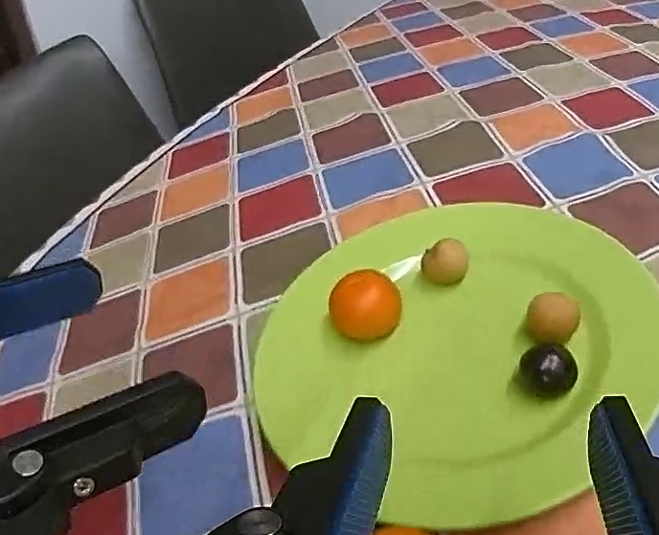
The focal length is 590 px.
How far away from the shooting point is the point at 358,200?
0.456m

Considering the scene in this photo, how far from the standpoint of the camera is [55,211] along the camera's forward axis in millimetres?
880

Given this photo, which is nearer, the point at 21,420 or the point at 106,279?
the point at 21,420

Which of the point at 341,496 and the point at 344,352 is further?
the point at 344,352

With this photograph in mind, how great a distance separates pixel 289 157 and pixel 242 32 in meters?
0.746

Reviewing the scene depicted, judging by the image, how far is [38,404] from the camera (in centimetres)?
38.0

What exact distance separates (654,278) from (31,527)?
335mm

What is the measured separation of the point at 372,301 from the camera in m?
0.317

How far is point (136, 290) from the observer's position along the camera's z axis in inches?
17.63

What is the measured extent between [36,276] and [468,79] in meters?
0.518

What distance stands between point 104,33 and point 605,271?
104.7 cm

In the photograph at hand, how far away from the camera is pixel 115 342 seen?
0.407 m

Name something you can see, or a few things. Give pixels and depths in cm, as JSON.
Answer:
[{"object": "round lime-green plate", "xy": [442, 466], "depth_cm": 25.5}, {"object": "dark purple plum", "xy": [548, 370], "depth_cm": 25.9}, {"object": "orange mandarin", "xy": [364, 302], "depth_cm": 31.7}]

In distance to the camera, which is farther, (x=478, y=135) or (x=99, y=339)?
(x=478, y=135)

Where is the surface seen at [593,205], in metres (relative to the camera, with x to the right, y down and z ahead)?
(0.181, -0.044, 0.378)

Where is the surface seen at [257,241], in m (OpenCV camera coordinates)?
(-0.056, -0.019, 0.452)

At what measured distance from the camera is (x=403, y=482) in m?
0.249

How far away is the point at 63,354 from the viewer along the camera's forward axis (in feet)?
1.353
